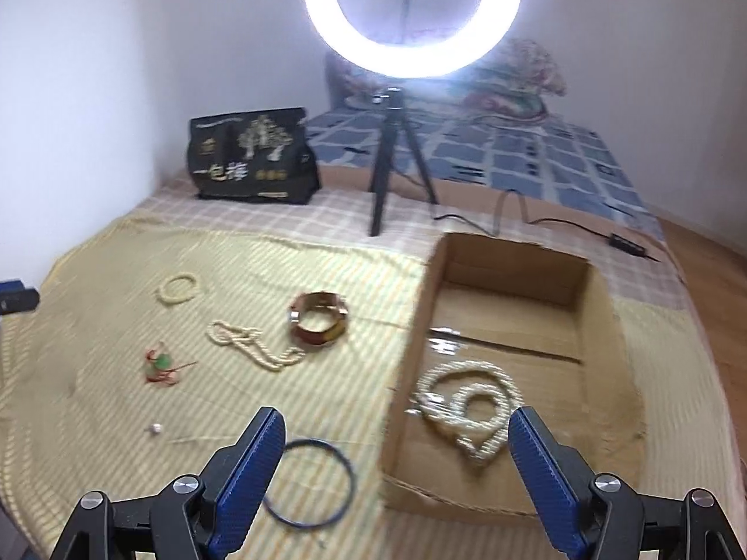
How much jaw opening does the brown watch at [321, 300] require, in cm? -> 5.7
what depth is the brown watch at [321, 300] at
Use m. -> 0.360
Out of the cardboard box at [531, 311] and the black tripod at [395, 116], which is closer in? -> cardboard box
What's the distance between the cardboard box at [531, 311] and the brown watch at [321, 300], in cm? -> 21.8
